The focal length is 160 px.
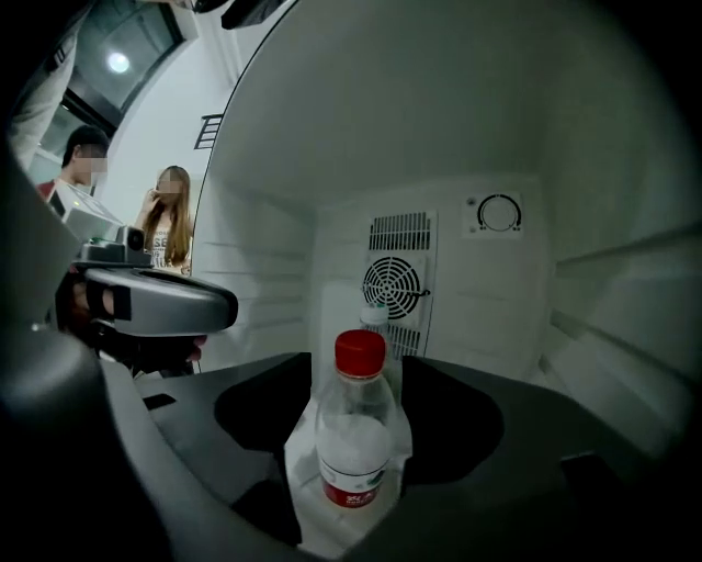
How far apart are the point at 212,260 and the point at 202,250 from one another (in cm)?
2.1

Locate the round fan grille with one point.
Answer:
[395, 289]

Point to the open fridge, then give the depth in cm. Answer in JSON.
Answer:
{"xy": [275, 254], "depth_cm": 28.0}

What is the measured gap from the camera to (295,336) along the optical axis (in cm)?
31.2

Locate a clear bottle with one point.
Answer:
(353, 440)

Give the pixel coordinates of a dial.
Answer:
[499,214]

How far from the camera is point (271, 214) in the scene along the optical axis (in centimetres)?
26.8

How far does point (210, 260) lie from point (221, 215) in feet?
0.233

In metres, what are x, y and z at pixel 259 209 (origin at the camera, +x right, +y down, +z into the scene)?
(-0.158, -0.117, 0.252)

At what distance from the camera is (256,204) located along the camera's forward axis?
0.809 feet

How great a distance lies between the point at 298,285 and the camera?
1.029 ft

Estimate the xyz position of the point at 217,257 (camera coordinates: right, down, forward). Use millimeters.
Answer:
(-205, -31, 213)

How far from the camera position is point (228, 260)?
22.6cm

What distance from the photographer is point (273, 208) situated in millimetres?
269

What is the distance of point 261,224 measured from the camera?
0.258m

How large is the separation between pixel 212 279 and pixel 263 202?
15.3 centimetres

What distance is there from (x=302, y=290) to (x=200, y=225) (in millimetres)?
207

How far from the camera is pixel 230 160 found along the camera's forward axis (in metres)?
0.172
